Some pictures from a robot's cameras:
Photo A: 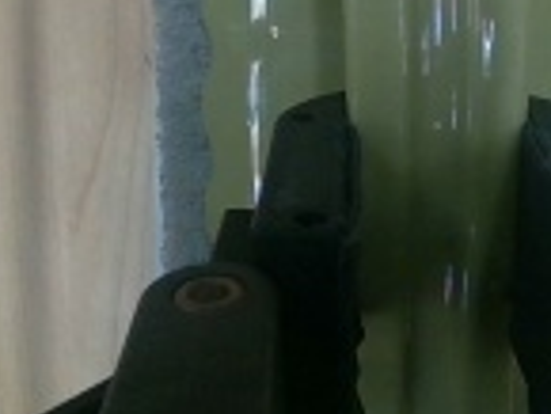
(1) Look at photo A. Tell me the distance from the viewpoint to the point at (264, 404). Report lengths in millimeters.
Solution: 62 millimetres
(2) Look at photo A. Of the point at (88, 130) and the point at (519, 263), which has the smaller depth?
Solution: the point at (519, 263)
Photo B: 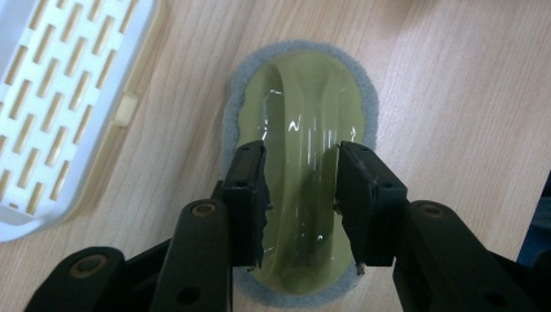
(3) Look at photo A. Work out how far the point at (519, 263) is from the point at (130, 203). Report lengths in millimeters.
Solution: 154 millimetres
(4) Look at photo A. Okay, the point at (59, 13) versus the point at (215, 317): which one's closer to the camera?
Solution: the point at (215, 317)
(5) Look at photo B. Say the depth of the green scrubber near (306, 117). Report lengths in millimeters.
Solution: 96 millimetres
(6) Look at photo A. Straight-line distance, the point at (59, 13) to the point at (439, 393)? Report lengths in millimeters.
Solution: 169 millimetres
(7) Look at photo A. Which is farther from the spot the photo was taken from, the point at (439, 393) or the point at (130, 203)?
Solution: the point at (130, 203)
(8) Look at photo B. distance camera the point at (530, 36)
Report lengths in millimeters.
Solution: 168 millimetres
